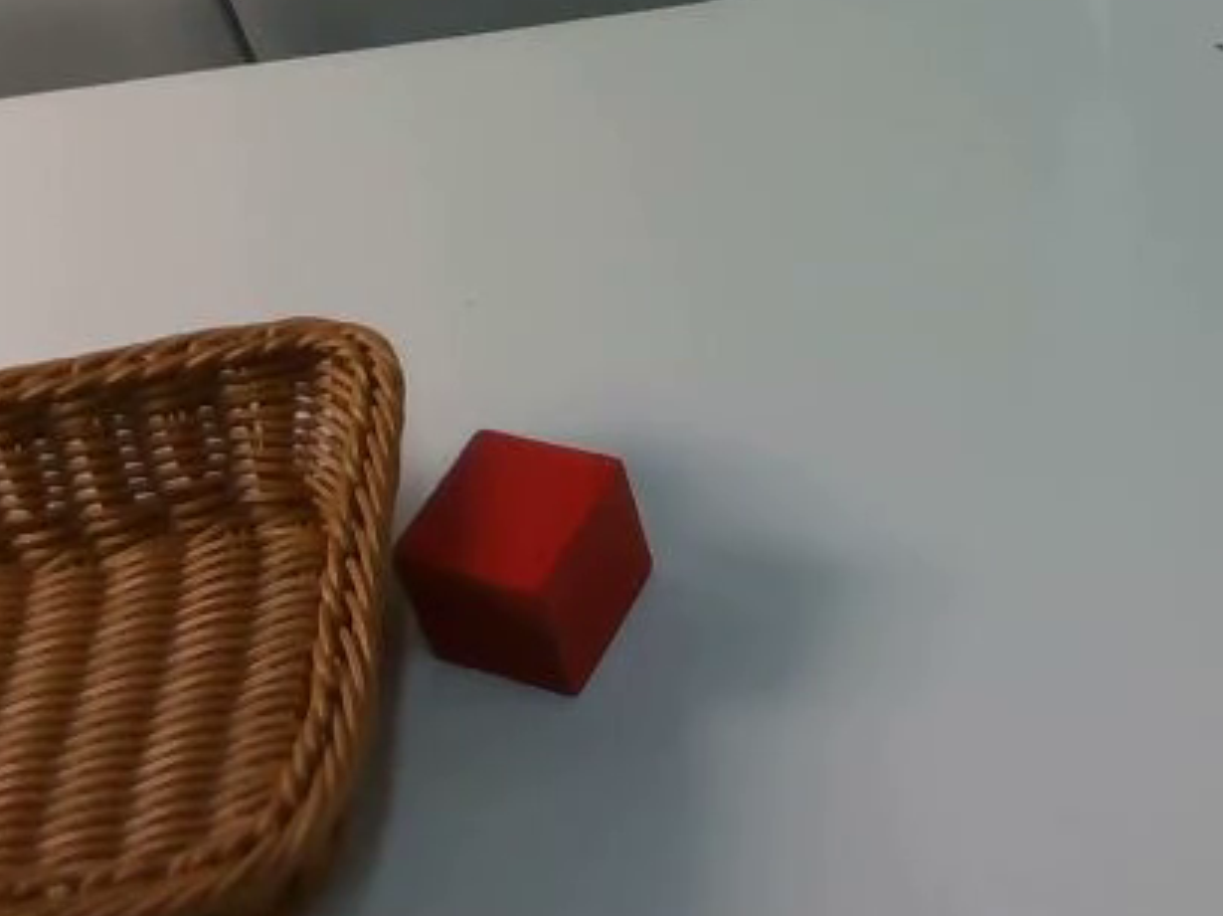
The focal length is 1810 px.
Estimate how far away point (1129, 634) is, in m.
0.501
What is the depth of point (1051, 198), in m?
0.650
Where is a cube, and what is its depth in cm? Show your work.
Location: (529, 556)
Opposite edges: (410, 523), (639, 591)
Apparent size = sqrt((639 - 410)**2 + (591 - 523)**2) = 239 px
Real size ~ 7.0 cm
Depth = focal length * real size / apparent size = 1810 * 7.0 / 239 = 53.0 cm
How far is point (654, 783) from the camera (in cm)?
48.7
